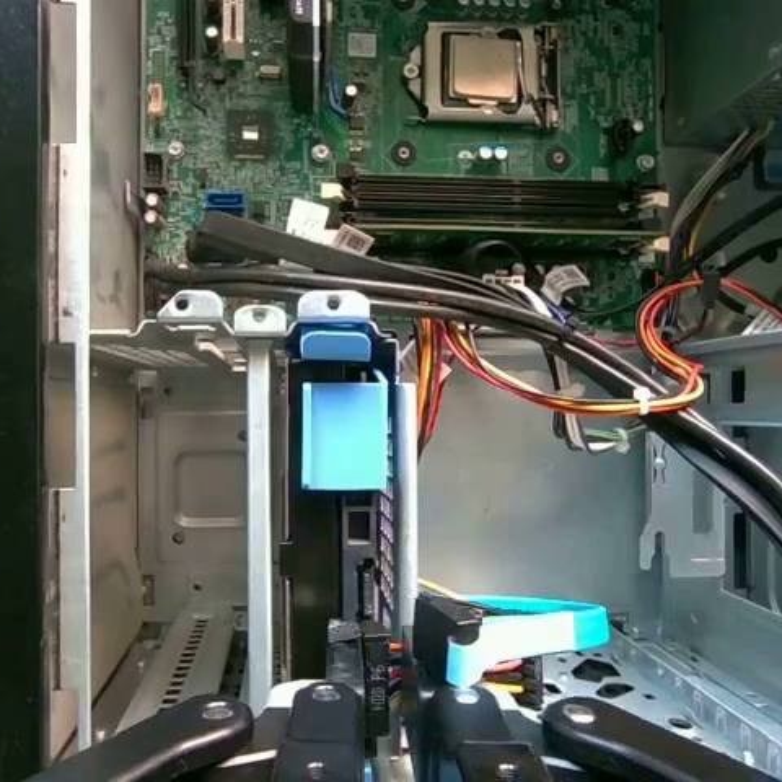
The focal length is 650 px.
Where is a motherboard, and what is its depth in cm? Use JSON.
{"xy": [453, 129], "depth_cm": 30.1}
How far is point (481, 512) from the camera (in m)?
0.318
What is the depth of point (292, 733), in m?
0.100
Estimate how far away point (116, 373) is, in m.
0.264
